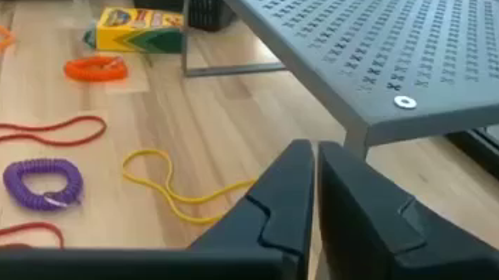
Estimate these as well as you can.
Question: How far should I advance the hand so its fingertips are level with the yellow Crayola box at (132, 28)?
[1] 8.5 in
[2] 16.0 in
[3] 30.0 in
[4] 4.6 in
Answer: 2

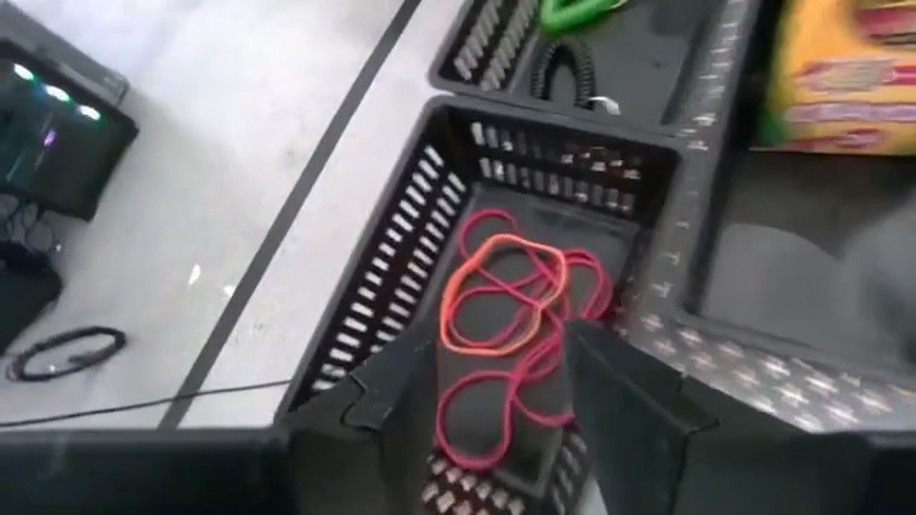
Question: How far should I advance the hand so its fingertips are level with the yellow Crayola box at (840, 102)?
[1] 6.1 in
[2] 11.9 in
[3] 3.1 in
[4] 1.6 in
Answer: 3

